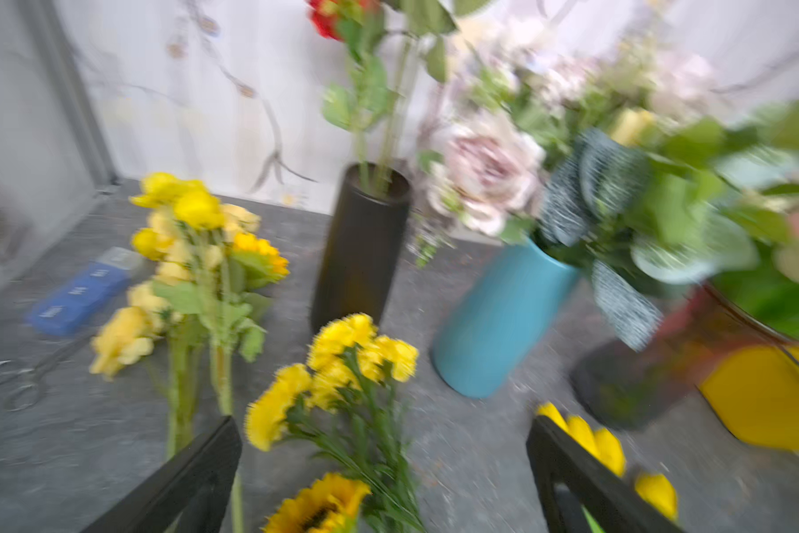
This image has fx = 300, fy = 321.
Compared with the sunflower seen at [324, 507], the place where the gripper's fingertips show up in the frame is higher.
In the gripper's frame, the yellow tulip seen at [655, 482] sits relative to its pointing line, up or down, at 26.9 cm down.
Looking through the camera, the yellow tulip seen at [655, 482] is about 33.5 cm away.
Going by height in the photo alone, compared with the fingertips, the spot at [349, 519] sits lower.
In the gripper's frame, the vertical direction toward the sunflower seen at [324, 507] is down.
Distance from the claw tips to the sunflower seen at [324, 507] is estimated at 21.0 cm.
